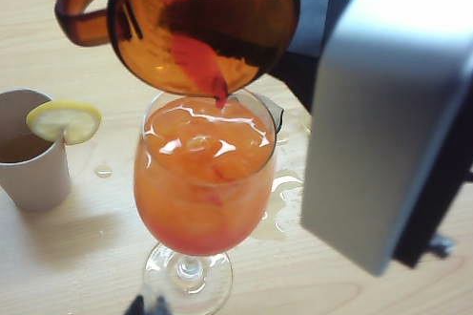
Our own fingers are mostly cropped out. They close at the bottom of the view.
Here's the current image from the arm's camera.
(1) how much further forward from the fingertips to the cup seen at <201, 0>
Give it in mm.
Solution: It's 84 mm.
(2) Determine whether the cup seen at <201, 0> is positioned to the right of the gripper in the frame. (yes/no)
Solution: Yes.
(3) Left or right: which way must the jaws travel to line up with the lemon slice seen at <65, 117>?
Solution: The answer is left.
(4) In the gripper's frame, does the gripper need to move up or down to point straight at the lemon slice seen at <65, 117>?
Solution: You'd move down.
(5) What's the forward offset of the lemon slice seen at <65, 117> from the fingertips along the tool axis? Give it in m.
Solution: It's 0.23 m.
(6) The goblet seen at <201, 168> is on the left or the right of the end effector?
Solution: Right for the goblet seen at <201, 168>.
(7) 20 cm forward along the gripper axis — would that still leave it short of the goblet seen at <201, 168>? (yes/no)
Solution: No.
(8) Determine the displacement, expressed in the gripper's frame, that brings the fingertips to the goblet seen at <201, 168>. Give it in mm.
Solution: Move 14 mm right, 30 mm down and 105 mm forward.
